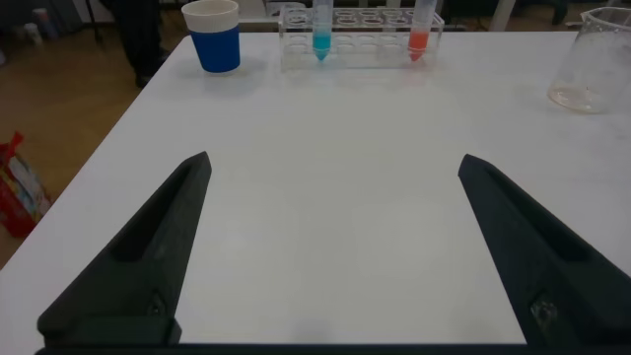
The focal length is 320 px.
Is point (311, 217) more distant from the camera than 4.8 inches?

yes

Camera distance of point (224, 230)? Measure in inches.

10.8

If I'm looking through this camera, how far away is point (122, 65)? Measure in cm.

216.8

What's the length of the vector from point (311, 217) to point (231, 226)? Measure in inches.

2.8

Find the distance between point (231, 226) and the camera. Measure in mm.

278

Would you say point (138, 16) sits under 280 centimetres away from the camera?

yes

